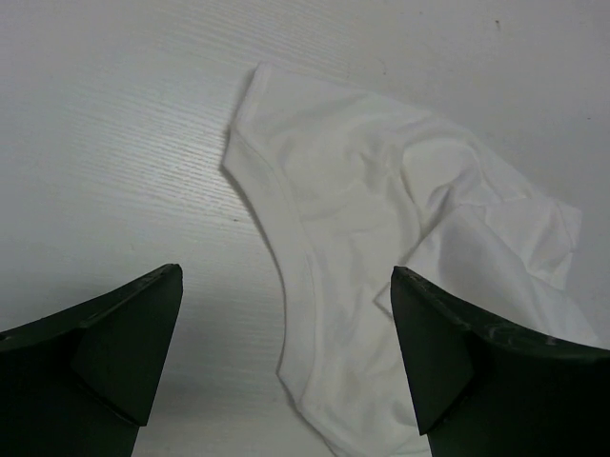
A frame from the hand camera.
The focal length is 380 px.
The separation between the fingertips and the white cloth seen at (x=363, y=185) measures 15.2 centimetres.
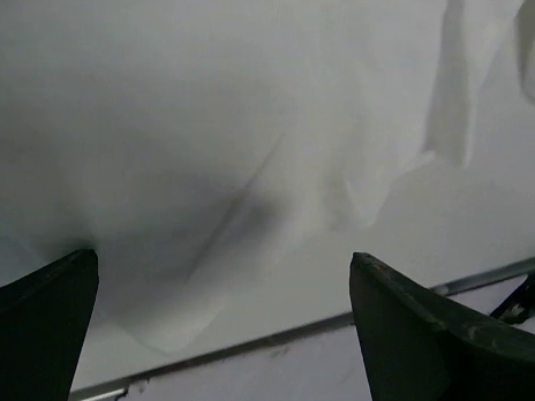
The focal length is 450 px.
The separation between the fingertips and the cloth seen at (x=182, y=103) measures 5.3 centimetres.
